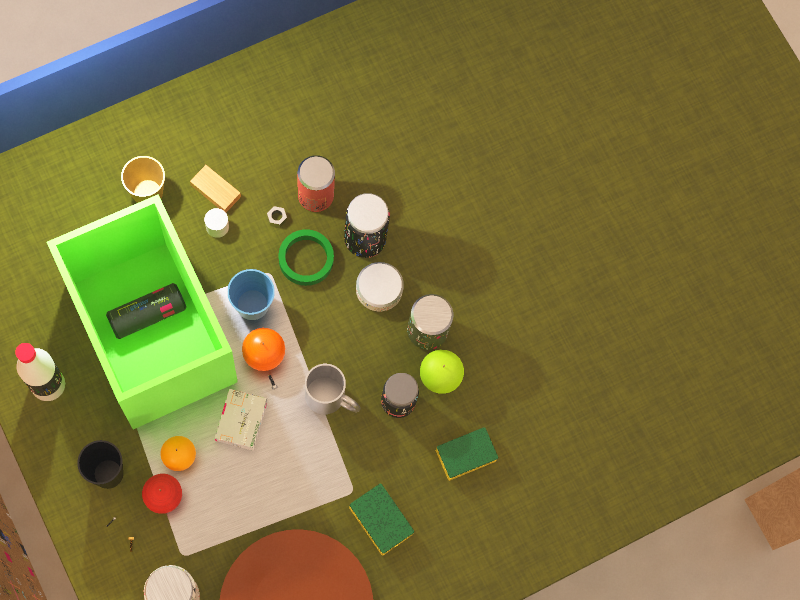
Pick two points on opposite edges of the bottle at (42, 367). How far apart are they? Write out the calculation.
Physical size: about 5.7 cm
Edge pixels: (24, 380), (53, 361)
Apparent size = sqrt((53 - 24)^2 + (380 - 361)^2) = 35 px
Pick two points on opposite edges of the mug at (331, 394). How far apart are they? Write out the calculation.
Physical size: about 8.2 cm
Edge pixels: (329, 364), (333, 411)
Apparent size = sqrt((333 - 329)^2 + (411 - 364)^2) = 47 px
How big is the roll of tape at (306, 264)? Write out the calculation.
Physical size: about 10.5 cm
Edge pixels: (306, 229), (306, 285)
Apparent size = 285 - 229 = 56 px
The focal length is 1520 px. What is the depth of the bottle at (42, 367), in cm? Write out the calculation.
Depth = focal length * physical size / apparent size = 1520 * 5.7 / 35 = 247.5 cm
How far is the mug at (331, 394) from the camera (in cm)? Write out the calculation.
Depth = focal length * physical size / apparent size = 1520 * 8.2 / 47 = 265.2 cm
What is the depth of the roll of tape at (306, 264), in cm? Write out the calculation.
Depth = focal length * physical size / apparent size = 1520 * 10.5 / 56 = 285.0 cm
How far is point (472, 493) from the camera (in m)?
2.670
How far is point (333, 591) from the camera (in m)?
2.604
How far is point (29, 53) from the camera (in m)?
3.863
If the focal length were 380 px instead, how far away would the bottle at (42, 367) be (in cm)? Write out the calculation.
Depth = focal length * physical size / apparent size = 380 * 5.7 / 35 = 61.9 cm
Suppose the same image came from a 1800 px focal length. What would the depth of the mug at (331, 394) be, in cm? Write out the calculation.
Depth = focal length * physical size / apparent size = 1800 * 8.2 / 47 = 314.0 cm
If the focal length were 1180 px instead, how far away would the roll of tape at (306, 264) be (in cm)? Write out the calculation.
Depth = focal length * physical size / apparent size = 1180 * 10.5 / 56 = 221.2 cm
